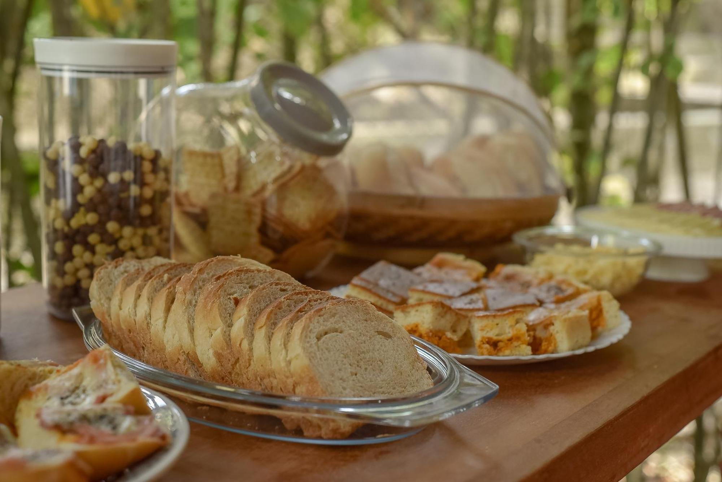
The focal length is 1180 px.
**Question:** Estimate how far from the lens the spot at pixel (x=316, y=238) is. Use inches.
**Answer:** Depth: 51.1 in.

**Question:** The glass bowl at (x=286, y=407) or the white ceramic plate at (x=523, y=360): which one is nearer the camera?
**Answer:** The glass bowl is closer to the camera.

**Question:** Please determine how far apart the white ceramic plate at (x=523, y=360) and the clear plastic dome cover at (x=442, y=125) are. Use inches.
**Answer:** About 25.3 in, straight-line.

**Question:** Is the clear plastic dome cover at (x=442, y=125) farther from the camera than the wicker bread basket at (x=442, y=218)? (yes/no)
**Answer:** Yes

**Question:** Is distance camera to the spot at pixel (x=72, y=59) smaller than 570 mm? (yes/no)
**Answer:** No

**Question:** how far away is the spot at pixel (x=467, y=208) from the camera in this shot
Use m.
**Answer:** Looks like 1.413 m.

